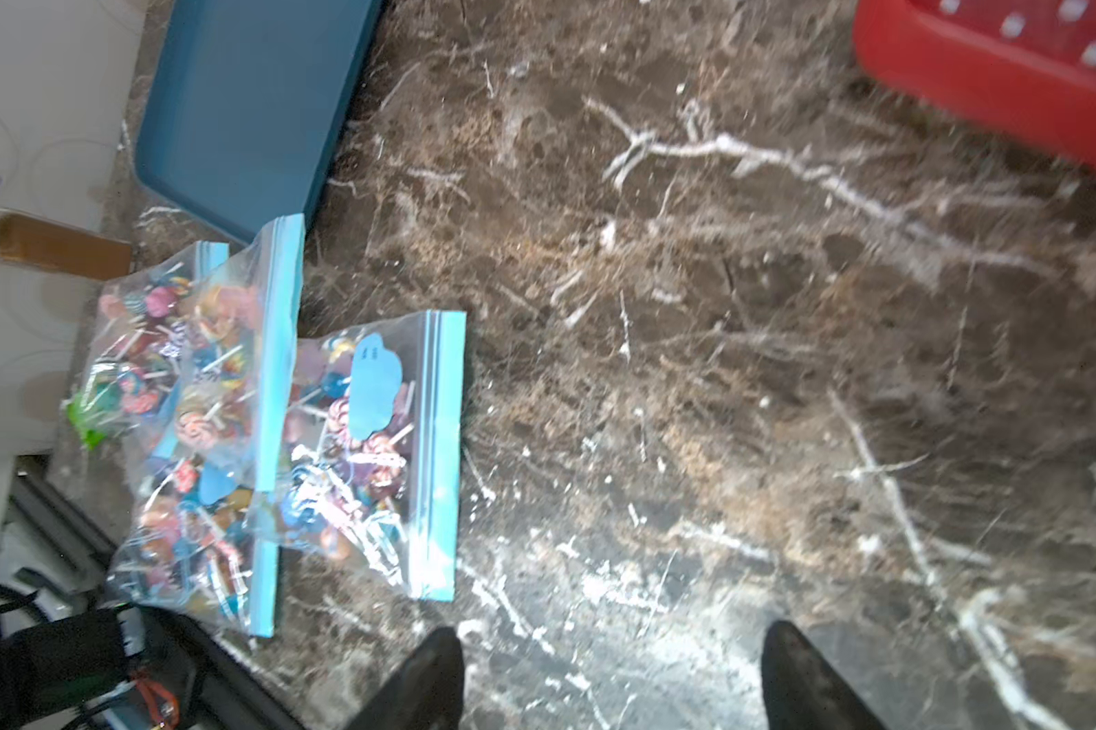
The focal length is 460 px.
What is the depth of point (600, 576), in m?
0.237
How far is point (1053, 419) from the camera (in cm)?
17.1
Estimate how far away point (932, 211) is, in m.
0.190
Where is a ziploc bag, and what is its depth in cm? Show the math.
Position in the image: (364, 504)
Edges: (352, 563), (364, 325)
Apparent size = sqrt((364 - 352)^2 + (563 - 325)^2) = 238 px
Actual size: about 14.1 cm
Depth = focal length * actual size / apparent size = 460 * 14.1 / 238 = 27.3 cm
